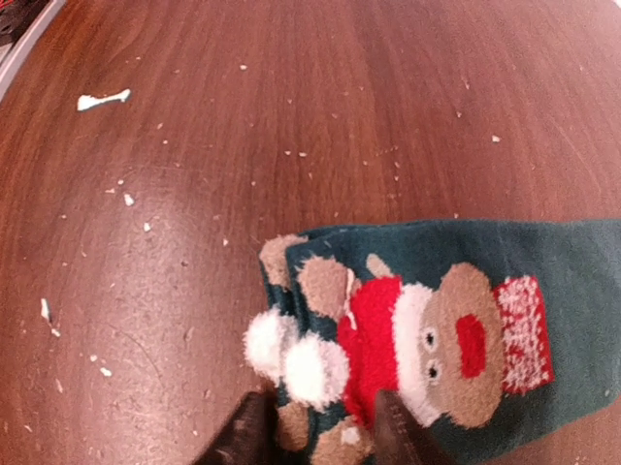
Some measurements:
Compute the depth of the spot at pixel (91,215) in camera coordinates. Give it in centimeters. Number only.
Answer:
11.3
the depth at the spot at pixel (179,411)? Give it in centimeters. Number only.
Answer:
9.2
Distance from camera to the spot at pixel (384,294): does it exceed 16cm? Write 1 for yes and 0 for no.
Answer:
0
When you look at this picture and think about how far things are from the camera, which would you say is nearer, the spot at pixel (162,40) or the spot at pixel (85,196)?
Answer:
spot at pixel (85,196)
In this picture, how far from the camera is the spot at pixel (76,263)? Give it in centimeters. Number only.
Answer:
10.5
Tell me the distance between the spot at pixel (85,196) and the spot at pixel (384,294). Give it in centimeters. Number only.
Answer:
12.3
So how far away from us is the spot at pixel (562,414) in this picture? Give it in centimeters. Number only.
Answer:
9.2
